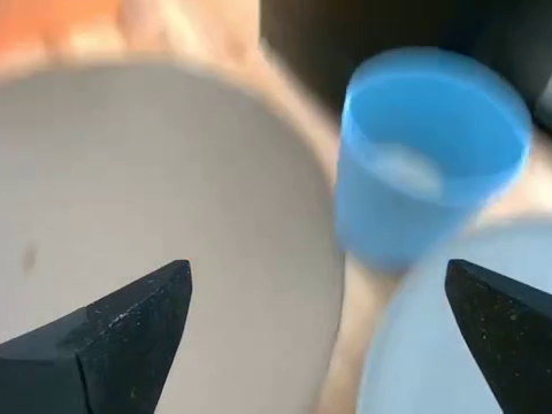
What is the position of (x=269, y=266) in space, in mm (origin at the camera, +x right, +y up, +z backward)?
(-4, -36, -229)

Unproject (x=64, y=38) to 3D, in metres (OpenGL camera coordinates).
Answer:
(-0.199, 0.159, -0.354)

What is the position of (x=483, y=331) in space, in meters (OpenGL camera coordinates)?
(0.050, -0.030, -0.087)

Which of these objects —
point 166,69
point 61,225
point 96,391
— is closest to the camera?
point 96,391

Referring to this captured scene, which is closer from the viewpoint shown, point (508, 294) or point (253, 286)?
point (508, 294)

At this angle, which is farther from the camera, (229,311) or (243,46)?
(243,46)

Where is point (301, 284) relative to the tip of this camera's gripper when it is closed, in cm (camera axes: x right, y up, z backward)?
(0.2, -2.8, -11.4)

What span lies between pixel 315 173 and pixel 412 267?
0.302ft

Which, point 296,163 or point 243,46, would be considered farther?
point 243,46

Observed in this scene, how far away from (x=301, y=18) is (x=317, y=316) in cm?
21.0

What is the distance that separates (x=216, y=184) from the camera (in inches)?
10.21

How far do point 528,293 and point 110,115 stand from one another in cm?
29.7

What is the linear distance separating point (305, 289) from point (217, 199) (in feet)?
0.278

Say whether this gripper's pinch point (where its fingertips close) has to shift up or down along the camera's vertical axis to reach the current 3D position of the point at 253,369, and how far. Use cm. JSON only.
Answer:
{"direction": "down", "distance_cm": 6.8}

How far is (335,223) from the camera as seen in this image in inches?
9.38

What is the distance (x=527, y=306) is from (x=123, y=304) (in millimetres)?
82

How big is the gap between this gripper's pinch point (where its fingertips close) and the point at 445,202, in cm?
7.8

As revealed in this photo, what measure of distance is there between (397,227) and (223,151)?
14.4cm

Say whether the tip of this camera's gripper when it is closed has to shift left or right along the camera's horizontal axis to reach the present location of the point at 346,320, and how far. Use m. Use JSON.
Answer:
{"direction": "right", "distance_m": 0.027}

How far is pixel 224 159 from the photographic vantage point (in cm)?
27.1

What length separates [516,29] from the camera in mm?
180

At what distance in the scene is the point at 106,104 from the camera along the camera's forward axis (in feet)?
0.988

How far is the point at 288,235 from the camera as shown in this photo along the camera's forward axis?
0.240 metres

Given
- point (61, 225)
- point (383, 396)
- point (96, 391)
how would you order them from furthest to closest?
point (61, 225) → point (383, 396) → point (96, 391)

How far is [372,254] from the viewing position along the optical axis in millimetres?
218

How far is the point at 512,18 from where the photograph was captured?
17.3 cm

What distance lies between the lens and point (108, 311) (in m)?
0.072
